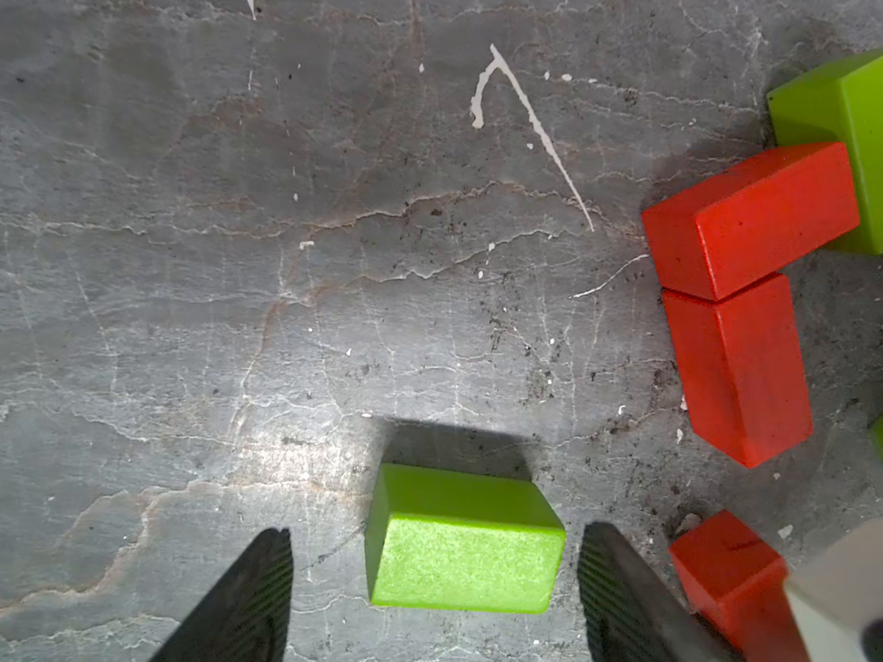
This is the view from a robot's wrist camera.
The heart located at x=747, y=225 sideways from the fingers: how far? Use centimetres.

right: 10.0 centimetres

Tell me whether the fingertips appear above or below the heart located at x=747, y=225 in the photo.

below

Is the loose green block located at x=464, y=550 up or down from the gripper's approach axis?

down

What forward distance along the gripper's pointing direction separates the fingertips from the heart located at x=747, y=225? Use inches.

3.4 inches

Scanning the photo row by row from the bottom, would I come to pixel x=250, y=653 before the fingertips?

yes

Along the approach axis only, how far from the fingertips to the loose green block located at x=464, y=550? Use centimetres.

4.1 centimetres

